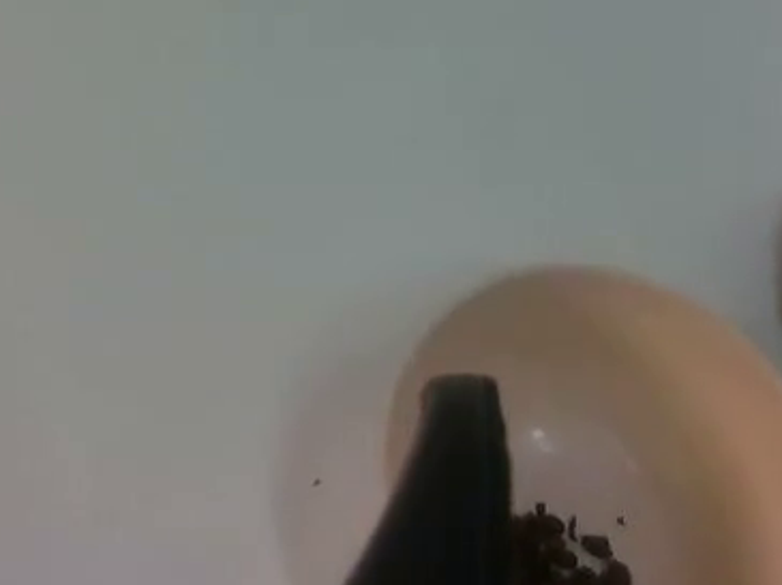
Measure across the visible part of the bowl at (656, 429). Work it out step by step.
True size ≈ 9.2 cm
Opposite edges: (594, 532), (696, 306)
Apparent size = √((696 - 594)² + (532 - 306)²) = 248 px
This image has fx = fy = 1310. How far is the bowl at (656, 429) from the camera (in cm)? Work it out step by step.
Distance = focal length · true size / apparent size = 1310 · 9.2 / 248 = 48.6 cm
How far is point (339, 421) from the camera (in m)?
0.479
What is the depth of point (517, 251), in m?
0.534
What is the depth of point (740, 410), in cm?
44.9
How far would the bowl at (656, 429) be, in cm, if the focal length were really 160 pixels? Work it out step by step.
Distance = focal length · true size / apparent size = 160 · 9.2 / 248 = 5.9 cm
